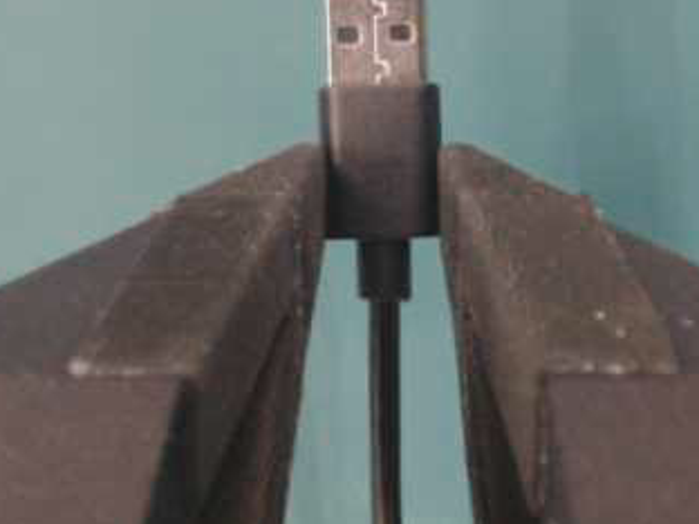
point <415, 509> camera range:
7.9 inches.
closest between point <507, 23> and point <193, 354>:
Point <193, 354>.
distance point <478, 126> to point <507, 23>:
0.6 inches.
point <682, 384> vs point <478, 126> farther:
Point <478, 126>.
